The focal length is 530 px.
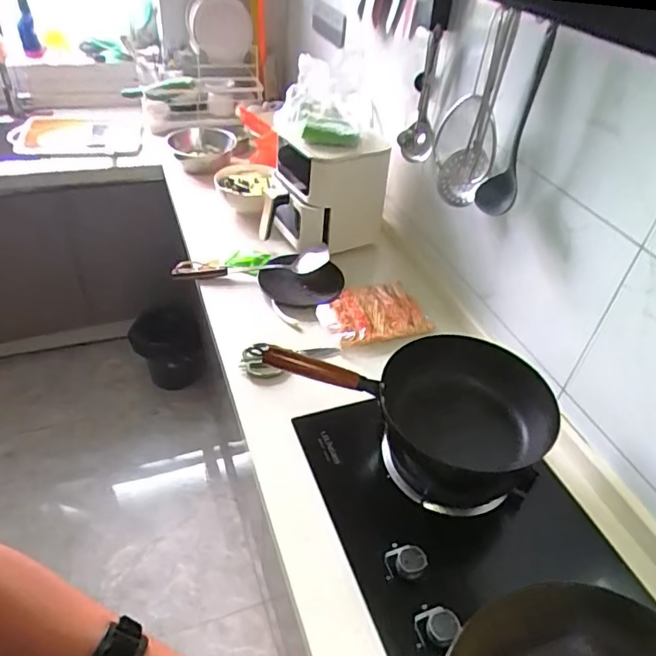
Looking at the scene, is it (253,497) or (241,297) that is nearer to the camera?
(241,297)

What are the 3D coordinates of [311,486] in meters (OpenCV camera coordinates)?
(-0.029, 0.274, 0.914)

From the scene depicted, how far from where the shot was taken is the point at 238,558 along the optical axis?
162.6 cm

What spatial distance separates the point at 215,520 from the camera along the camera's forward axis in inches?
69.60

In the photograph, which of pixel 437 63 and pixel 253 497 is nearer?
pixel 437 63

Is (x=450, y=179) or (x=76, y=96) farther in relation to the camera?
(x=76, y=96)

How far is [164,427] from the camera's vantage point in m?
2.10

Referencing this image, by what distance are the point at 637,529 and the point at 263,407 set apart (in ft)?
2.25

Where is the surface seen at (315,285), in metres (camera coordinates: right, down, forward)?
(-0.033, -0.108, 1.347)

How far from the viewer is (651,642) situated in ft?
1.75

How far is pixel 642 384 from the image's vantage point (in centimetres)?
86.9

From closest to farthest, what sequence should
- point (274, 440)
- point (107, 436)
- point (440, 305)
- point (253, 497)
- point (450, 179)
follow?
point (274, 440), point (450, 179), point (440, 305), point (253, 497), point (107, 436)

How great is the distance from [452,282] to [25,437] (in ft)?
5.19

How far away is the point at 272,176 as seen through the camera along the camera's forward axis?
1433 mm

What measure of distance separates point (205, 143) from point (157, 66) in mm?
509

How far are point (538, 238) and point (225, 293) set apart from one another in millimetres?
748

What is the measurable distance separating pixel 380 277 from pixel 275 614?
101.0cm

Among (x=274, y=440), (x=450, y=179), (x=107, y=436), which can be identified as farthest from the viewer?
(x=107, y=436)

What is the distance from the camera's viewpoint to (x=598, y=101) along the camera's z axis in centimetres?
85.5

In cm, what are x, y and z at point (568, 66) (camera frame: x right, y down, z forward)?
(39.0, -42.3, 85.7)

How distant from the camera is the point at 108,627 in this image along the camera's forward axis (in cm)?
43.4

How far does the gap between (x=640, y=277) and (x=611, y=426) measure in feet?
0.90

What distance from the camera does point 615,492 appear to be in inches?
35.02
